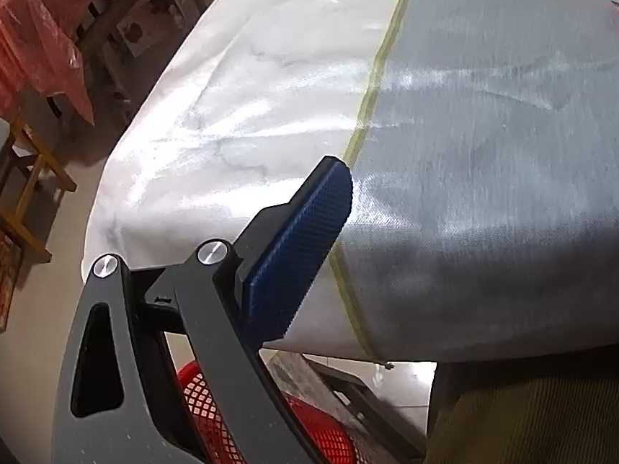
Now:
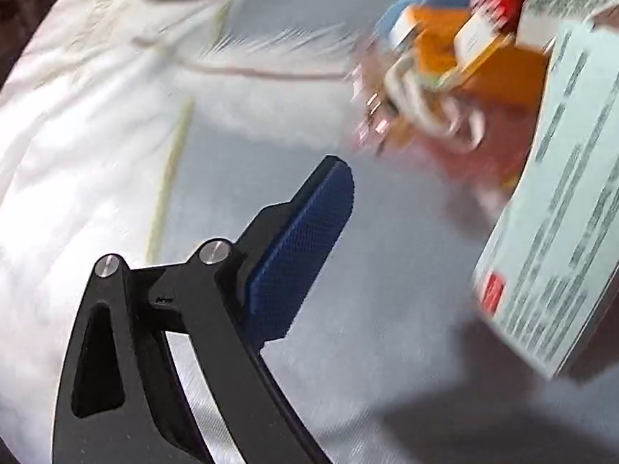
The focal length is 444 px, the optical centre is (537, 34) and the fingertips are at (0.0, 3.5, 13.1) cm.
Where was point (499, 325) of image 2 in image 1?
out of view
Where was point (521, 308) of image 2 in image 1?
out of view
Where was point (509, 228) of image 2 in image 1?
out of view
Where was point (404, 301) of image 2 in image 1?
[575, 10]
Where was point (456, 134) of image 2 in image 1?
out of view
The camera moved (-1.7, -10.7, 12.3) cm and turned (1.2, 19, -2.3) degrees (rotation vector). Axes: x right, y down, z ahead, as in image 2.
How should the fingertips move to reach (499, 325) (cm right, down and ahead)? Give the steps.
Match in image 1: out of view, so can't triangulate
Depth: about 11.7 cm
Right of the camera: about -1.2 cm
Down from the camera: about 9.1 cm
From the fingertips = (right, down, depth) - fingertips = (-1.2, 9.1, 11.7) - (0.0, 3.5, 13.1) = (-1.2, 5.6, -1.4) cm
Between the fingers? no
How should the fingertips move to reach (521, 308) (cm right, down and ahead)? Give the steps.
Match in image 1: out of view, so can't triangulate
Depth: about 11.2 cm
Right of the camera: about -0.5 cm
Down from the camera: about 8.0 cm
From the fingertips = (right, down, depth) - fingertips = (-0.5, 8.0, 11.2) - (0.0, 3.5, 13.1) = (-0.5, 4.5, -1.9) cm
Between the fingers? no
